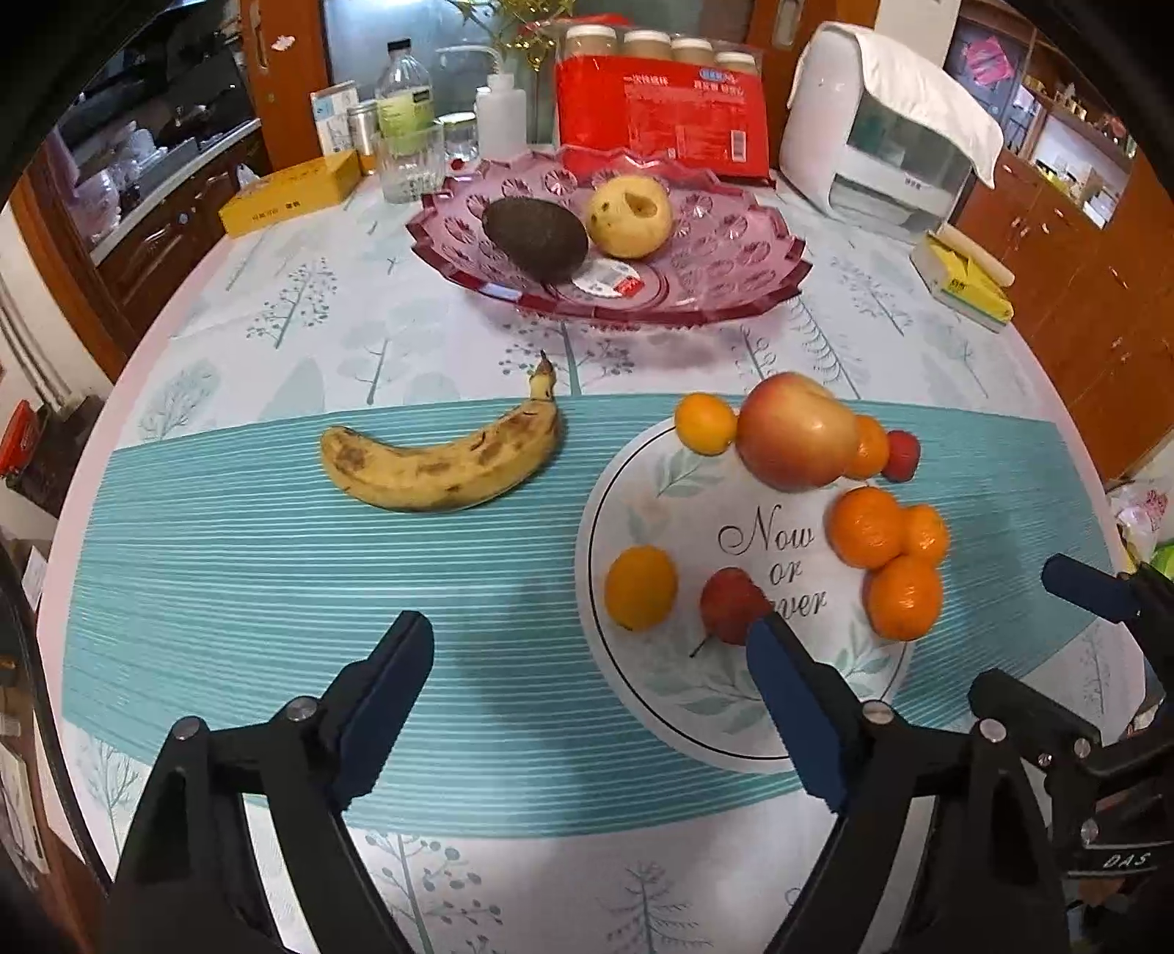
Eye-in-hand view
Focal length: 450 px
**Question:** Would you need to add to the red fruit at (902, 445)'s x-coordinate to reach the centre's x?
**Answer:** No

**Question:** If one arm comes in from the left edge of the photo and another from the right, which arm is nearer to the yellow box at (320, 183), right or left?
**Answer:** Left

